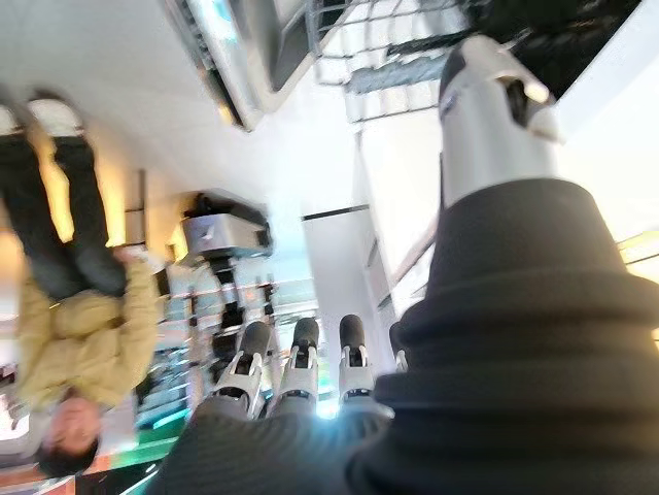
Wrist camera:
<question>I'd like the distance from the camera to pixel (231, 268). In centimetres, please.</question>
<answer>203.6 cm.</answer>
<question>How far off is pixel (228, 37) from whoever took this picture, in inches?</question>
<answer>15.2 in.</answer>
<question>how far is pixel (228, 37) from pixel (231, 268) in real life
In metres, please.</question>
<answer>1.761 m.</answer>
